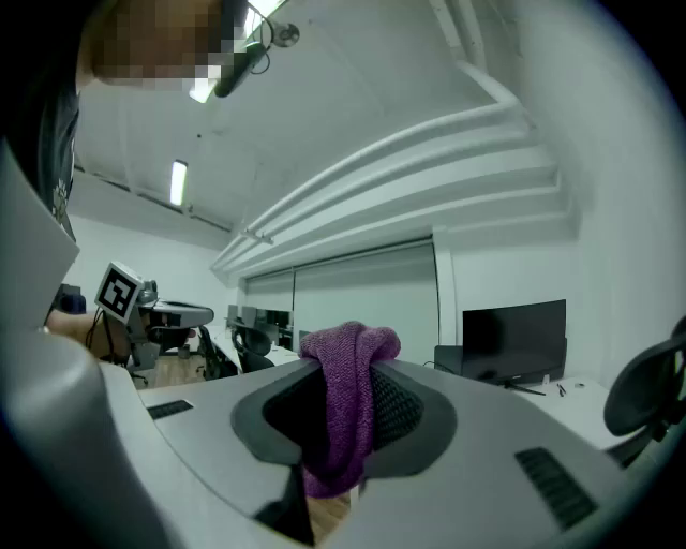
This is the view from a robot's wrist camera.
please estimate depth for the purple cloth at pixel [345, 365]
Use centimetres. Digits only. -> 9
How far would I have to move to get from the point at [241, 161] to the purple cloth at pixel [345, 365] in a straight line? Use centimetres. Digits only. -> 309
camera to the point at [282, 157] distance pls
Use centimetres. Digits only. -> 198
the depth at the point at [241, 161]? Use centimetres. Digits only. -> 196
How far back from the lens is the point at [479, 294]? Use centimetres. Digits only. -> 82
I need to know which of the point at [461, 272] and the point at [238, 165] is farther from the camera. -> point at [238, 165]
Work out how far the point at [269, 311] is from the camera's viewpoint. Use centimetres. Digits only. -> 245
How far is the point at [295, 237] from where the picture was taken? Use centimetres. Digits only. -> 177
